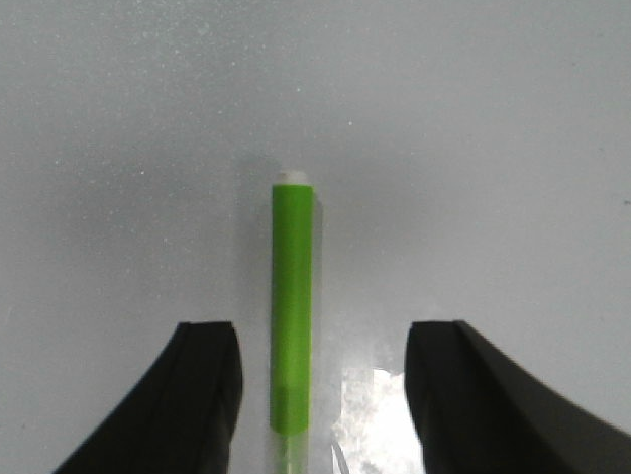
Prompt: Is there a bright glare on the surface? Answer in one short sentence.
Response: Yes, there is a bright patch of glare near the bottom.

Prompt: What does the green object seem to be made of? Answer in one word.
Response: Plastic

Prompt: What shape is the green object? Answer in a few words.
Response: A long, thin stick

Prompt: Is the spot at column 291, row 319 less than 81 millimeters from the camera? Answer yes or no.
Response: no

